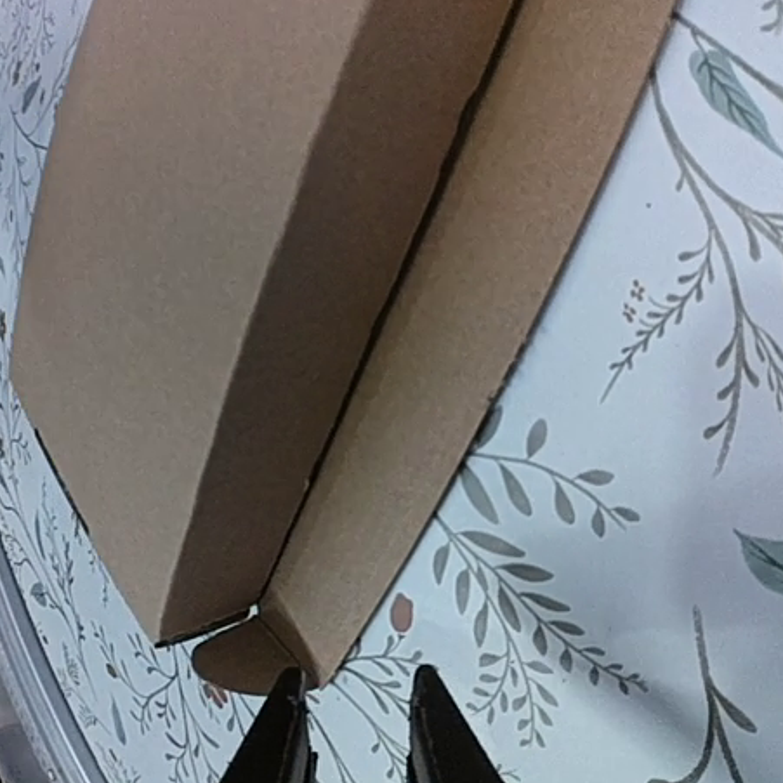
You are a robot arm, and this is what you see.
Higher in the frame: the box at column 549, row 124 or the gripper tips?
the box at column 549, row 124
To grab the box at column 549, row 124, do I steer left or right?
right
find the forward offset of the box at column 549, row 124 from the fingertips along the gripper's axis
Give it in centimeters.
3.7 cm
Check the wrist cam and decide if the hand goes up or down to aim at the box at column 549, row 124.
up
